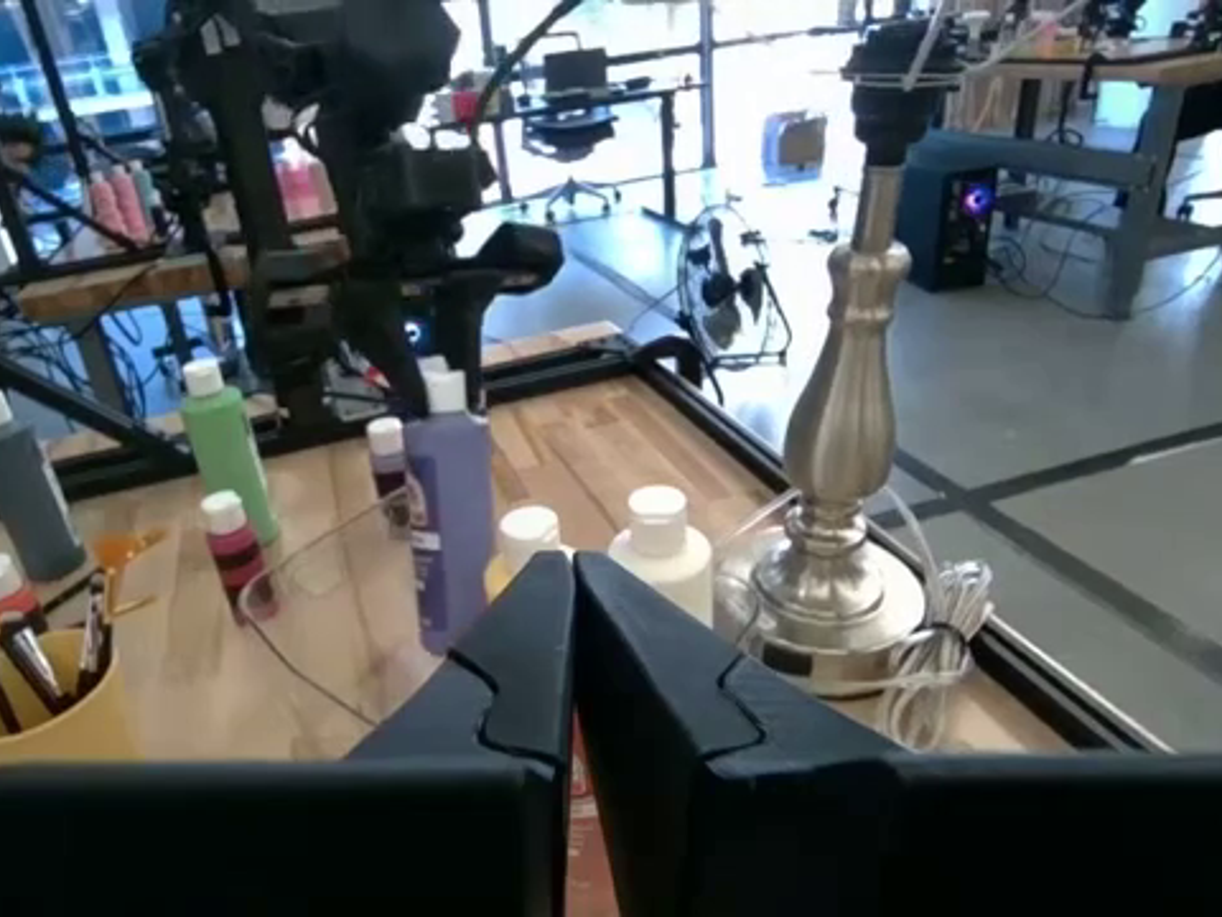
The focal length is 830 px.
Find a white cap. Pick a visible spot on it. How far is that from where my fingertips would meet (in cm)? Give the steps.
Where the fingertips would meet: pixel (587, 599), depth ≈ 10.9 cm
White cap: pixel (655, 500), depth ≈ 38.3 cm
Ahead = object depth - fingertip depth = 38.3 - 10.9 = 27.4 cm
Right of the fingertips ≈ 5.8 cm
Down from the fingertips ≈ 0.1 cm
Distance = √(ahead² + right² + down²) = √(27.4² + 5.8² + 0.1²) = 28.0 cm
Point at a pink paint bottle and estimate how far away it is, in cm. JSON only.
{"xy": [232, 538], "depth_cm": 58.6}
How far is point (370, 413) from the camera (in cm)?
87.4
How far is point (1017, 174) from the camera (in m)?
3.108
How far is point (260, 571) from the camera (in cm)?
61.0
